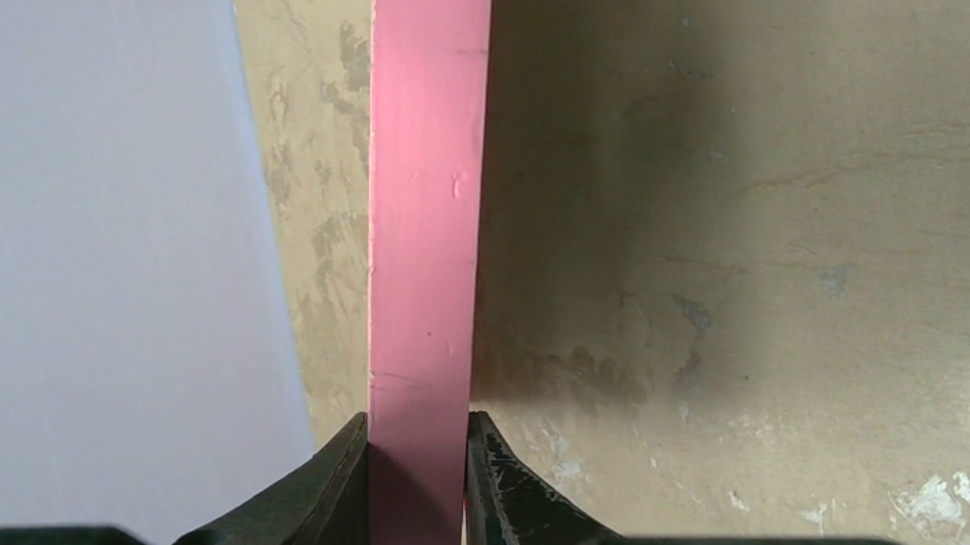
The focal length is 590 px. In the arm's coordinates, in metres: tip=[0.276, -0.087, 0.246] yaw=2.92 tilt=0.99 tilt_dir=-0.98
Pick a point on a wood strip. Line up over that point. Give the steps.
Wood strip: pixel (431, 29)
Where the gripper would land: (766, 312)
Offset right in the image ≈ 0.027 m (as if seen from straight overhead; perspective puts the point's pixel left of the landing spot)
Offset up in the image ≈ 0.084 m
Image right, in the arm's axes = (cos(yaw), sin(yaw)) = (cos(2.92), sin(2.92)) = (-0.976, 0.220)
Image up, in the arm's axes = (-sin(yaw), cos(yaw)) = (-0.220, -0.976)
Move = offset right × image right + offset up × image up = 0.027 × (-0.976, 0.220) + 0.084 × (-0.220, -0.976) = (-0.045, -0.076) m
Goal = tip + move = (0.276, -0.087) + (-0.045, -0.076) = (0.231, -0.163) m
Distance to move = √((-0.045)² + (-0.076)²) = 0.088 m
Lined up before moving (within 0.02 m)? 0.088 ≥ 0.02, so no
